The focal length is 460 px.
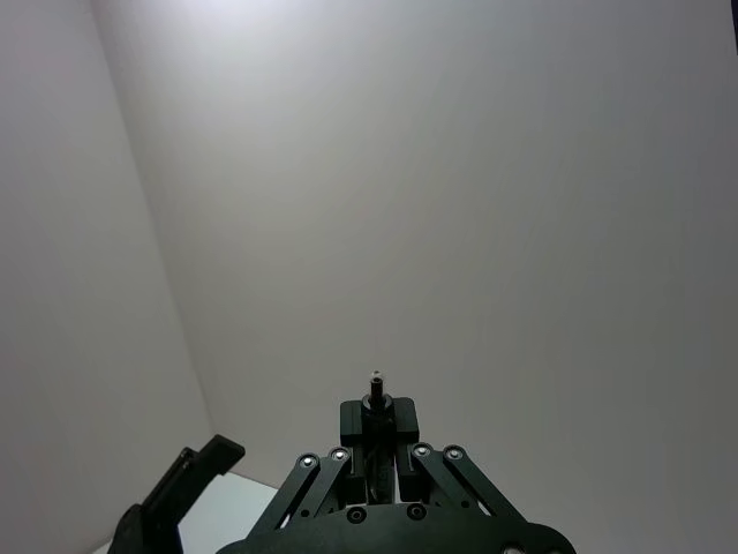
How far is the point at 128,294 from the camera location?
0.868m

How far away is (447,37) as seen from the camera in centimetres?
45.4

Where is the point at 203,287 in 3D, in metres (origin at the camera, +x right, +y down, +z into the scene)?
(-0.316, 0.020, 0.881)

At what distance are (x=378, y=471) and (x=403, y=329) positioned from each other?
0.438 meters

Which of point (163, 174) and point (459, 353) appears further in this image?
point (163, 174)

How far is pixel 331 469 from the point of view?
0.140 metres

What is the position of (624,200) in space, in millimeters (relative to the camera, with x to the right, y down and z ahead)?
(224, -67, 392)

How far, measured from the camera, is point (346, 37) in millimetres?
530

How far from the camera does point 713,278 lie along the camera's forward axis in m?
0.364

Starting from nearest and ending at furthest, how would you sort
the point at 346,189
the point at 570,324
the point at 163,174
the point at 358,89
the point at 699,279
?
the point at 699,279 < the point at 570,324 < the point at 358,89 < the point at 346,189 < the point at 163,174

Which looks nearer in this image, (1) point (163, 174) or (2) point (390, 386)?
(2) point (390, 386)

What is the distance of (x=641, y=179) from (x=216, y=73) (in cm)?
59.8

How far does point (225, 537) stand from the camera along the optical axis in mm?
779

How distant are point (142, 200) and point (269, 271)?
0.360m

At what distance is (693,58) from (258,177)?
0.542 metres

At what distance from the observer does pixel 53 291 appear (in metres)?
0.767

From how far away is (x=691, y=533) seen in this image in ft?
1.394

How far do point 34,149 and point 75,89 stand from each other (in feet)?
0.453

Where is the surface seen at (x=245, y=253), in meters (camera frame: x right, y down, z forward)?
(-0.203, -0.040, 0.761)

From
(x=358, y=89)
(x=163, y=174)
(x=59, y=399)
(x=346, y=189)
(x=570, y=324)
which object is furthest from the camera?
(x=163, y=174)

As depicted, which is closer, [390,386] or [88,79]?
[390,386]

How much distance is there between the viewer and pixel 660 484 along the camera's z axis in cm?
43.1

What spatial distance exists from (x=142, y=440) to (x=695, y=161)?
3.160 feet
